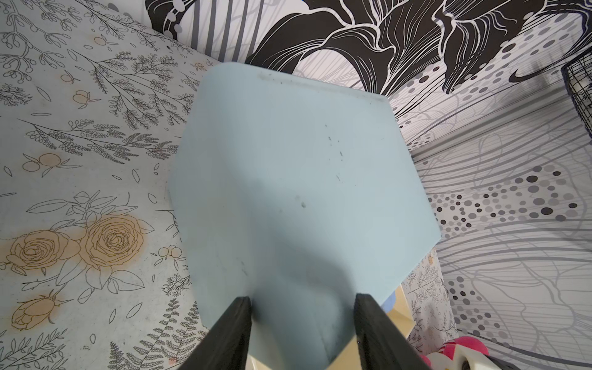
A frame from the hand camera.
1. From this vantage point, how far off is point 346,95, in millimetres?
roughly 149 mm
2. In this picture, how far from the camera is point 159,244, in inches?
roughly 7.6 in
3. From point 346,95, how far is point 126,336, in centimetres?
roughly 24.2 cm
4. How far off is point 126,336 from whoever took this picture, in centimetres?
roughly 16.4 cm
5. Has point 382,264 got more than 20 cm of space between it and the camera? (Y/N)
N
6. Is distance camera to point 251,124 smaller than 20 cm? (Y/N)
Y
